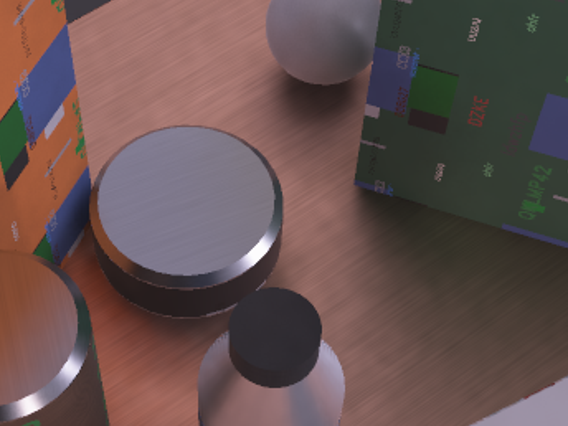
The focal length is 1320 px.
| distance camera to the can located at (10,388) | 428 mm |
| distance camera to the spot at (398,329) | 583 mm |
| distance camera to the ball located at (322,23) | 609 mm |
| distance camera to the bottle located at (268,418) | 440 mm |
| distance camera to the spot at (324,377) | 446 mm |
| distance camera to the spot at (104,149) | 628 mm |
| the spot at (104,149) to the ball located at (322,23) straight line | 119 mm |
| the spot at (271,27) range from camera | 624 mm |
